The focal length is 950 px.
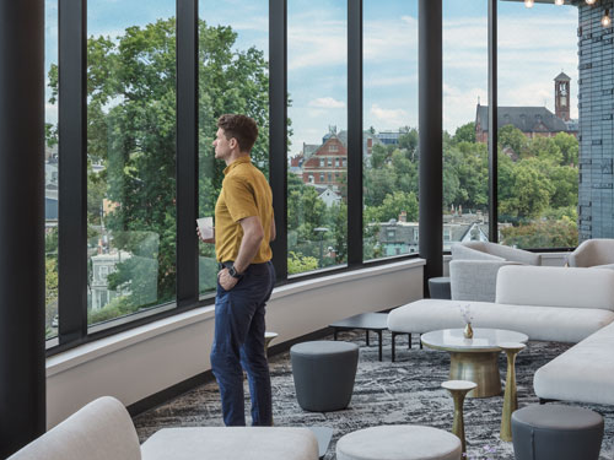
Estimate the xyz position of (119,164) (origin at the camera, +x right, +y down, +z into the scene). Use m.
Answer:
(-1.14, -0.40, 6.21)

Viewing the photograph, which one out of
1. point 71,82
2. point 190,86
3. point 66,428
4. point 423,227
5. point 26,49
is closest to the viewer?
point 66,428

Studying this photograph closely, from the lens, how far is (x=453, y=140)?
401 inches

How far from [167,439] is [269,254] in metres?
1.49

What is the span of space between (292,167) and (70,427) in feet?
17.7

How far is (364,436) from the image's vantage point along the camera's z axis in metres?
4.01

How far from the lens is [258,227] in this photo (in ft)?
16.4

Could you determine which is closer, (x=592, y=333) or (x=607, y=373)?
(x=607, y=373)

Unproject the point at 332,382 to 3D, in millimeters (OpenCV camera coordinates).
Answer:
(163, 958, 6039)

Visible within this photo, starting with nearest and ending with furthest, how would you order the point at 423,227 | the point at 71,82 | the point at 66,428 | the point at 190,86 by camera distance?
the point at 66,428 < the point at 71,82 < the point at 190,86 < the point at 423,227

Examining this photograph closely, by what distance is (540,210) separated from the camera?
10775mm

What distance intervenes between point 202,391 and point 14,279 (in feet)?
8.34

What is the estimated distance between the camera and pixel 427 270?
32.9 feet

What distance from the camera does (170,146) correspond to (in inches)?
267

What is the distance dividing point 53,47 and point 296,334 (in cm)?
346

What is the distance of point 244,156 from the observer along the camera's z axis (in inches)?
200

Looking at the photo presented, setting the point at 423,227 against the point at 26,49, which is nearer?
the point at 26,49

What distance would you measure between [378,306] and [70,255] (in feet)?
14.1

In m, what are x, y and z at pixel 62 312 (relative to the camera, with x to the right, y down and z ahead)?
(-1.36, 0.47, 5.69)

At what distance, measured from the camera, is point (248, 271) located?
5098 mm

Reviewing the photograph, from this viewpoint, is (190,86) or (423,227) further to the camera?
(423,227)

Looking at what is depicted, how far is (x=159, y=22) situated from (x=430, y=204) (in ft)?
13.6

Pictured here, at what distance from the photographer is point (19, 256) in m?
4.46
